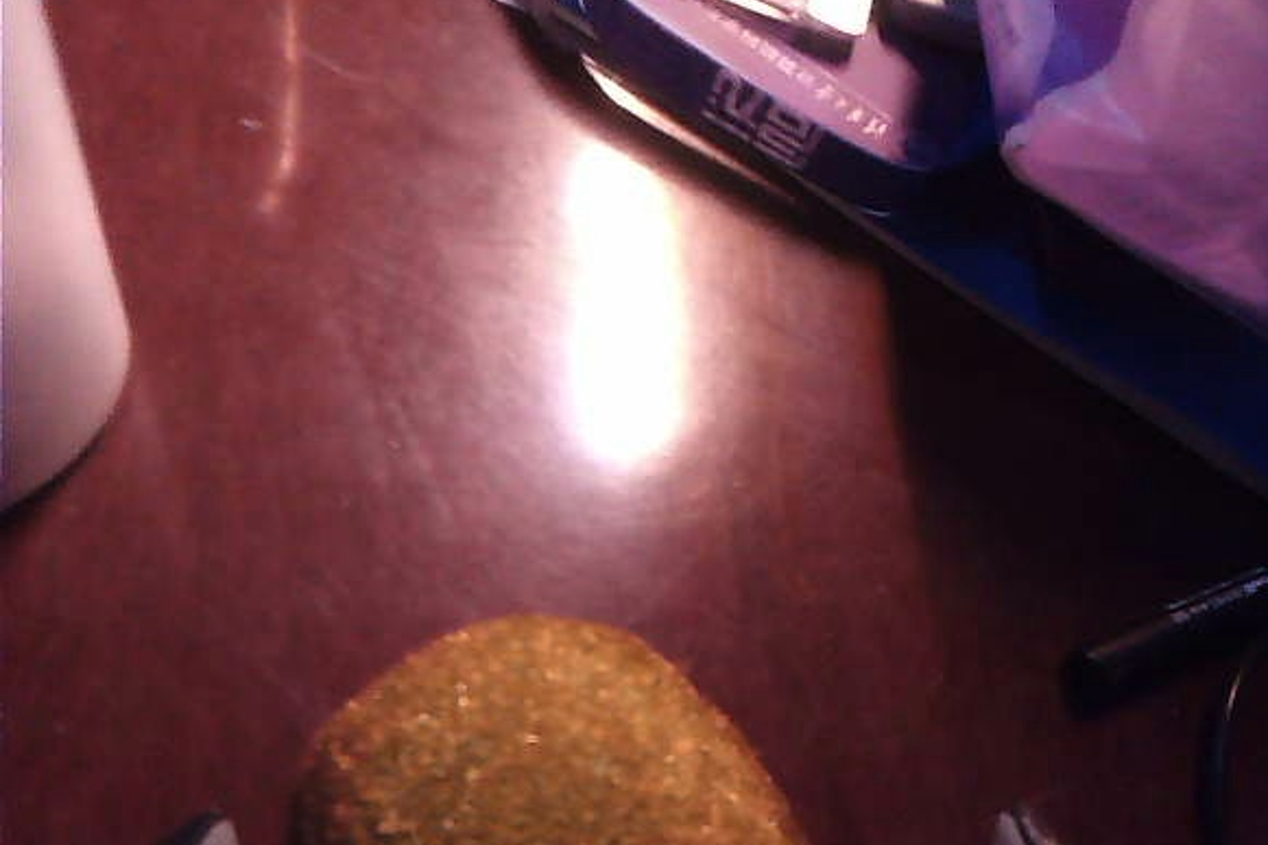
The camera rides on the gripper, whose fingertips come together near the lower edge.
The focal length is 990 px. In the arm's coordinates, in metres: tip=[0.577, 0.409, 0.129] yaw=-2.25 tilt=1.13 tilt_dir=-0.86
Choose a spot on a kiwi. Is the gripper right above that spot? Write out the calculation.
Kiwi: pixel (557, 804)
Where the gripper would land: (592, 839)
Error right in the picture ≈ -0.004 m
Error up in the picture ≈ 0.003 m
Picture right, in the arm's axes = (cos(yaw), sin(yaw)) = (cos(-2.25), sin(-2.25)) = (-0.628, -0.778)
Picture up, in the arm's axes = (-sin(yaw), cos(yaw)) = (0.778, -0.628)
Move = error right × picture right + error up × picture up = -0.004 × (-0.628, -0.778) + 0.003 × (0.778, -0.628) = (0.005, 0.001) m
Target = tip + move = (0.577, 0.409) + (0.005, 0.001) = (0.582, 0.410) m
Distance to move = √(0.005² + 0.001²) = 0.005 m
Lined up (within 0.02 m)? 0.005 < 0.02, so yes
